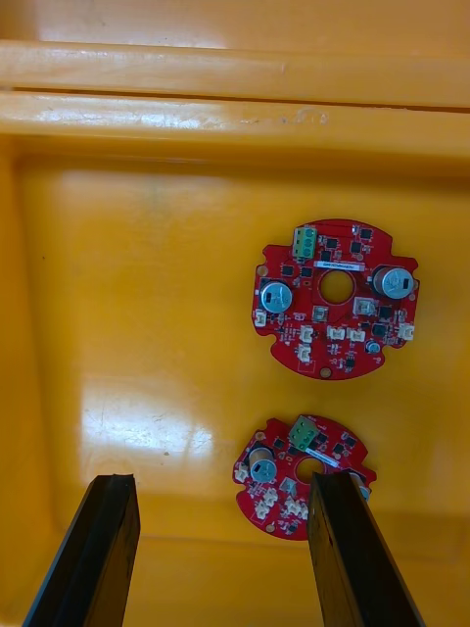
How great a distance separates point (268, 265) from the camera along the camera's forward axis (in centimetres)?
21.7

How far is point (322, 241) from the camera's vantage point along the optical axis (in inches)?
8.37

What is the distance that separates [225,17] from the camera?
0.19 meters

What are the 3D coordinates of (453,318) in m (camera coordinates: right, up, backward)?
(0.134, -0.009, -0.225)

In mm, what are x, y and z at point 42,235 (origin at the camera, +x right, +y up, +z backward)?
(-107, 40, -224)

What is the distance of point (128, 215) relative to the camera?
0.22 meters

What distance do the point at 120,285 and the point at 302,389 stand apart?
0.425ft

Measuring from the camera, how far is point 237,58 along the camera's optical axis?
0.449 ft

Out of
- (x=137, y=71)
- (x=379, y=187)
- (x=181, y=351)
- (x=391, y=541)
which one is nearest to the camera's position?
(x=137, y=71)

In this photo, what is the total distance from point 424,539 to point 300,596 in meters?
0.10

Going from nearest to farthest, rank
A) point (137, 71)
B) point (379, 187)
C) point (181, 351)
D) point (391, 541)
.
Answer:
1. point (137, 71)
2. point (379, 187)
3. point (181, 351)
4. point (391, 541)

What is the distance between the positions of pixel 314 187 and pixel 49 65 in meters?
0.13

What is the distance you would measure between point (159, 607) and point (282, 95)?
0.31 meters

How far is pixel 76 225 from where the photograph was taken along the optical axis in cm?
22.1

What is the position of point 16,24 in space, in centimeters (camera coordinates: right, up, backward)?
(-10.6, 14.1, -19.3)

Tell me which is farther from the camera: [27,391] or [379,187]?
[27,391]

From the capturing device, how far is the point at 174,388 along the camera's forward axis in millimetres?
249

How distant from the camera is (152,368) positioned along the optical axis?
245mm

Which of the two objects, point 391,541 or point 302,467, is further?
point 391,541

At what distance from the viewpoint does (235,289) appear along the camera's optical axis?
0.23 m

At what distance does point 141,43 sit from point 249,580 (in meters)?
0.34

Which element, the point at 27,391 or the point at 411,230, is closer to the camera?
the point at 411,230

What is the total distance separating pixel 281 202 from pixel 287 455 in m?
0.16
